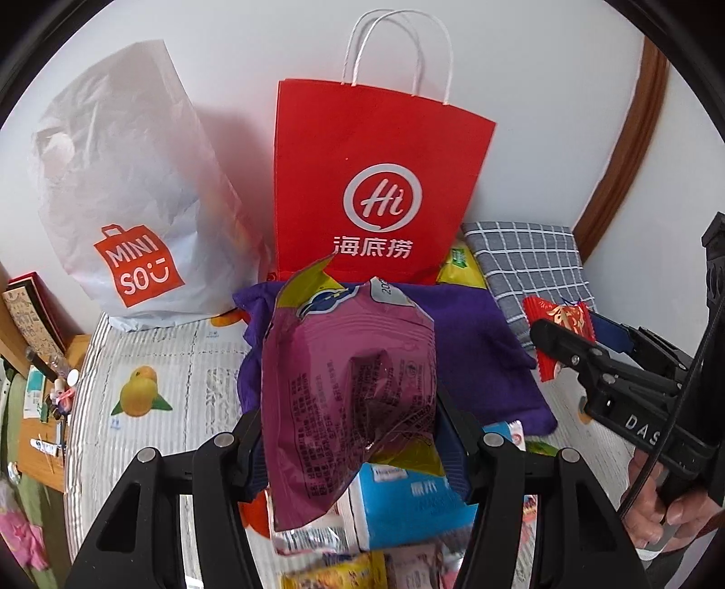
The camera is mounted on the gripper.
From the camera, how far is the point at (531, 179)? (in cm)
39.8 cm

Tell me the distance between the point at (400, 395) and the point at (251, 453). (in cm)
4.8 cm

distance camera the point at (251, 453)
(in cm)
6.9 cm

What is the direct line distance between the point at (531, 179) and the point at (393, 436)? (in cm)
52.8 cm

